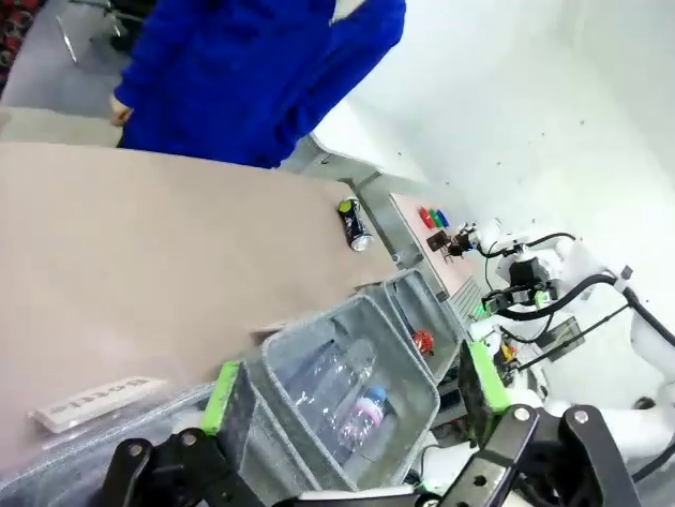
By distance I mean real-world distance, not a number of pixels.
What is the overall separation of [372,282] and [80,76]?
74.35 inches

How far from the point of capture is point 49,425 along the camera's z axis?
193 mm

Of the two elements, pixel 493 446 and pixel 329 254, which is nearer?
pixel 493 446

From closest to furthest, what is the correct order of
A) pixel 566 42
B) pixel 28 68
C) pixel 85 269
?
pixel 85 269 → pixel 28 68 → pixel 566 42

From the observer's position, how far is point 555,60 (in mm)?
2748

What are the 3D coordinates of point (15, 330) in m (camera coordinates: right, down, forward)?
(-0.285, 0.067, 0.254)

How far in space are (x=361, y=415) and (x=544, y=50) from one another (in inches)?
139.88

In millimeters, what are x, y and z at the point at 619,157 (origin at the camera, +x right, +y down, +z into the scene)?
(2288, -792, 2500)

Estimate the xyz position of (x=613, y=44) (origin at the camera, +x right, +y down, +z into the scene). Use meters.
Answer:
(2.185, -1.671, 2.197)

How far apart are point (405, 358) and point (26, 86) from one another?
1934 mm

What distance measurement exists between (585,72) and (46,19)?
3998mm

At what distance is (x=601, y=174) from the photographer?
260.3cm

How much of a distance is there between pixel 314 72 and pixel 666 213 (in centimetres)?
307.6

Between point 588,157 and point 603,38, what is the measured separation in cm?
103.3

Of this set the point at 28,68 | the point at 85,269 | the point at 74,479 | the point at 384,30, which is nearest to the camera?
the point at 74,479

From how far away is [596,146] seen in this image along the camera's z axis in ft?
8.59

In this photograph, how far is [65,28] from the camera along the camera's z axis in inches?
63.67

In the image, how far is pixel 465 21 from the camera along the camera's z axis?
2.33m

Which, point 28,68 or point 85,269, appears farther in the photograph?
point 28,68

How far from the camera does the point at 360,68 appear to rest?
764 millimetres

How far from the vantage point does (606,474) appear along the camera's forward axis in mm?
62

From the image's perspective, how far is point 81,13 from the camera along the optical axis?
1775mm

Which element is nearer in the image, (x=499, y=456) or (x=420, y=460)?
(x=499, y=456)
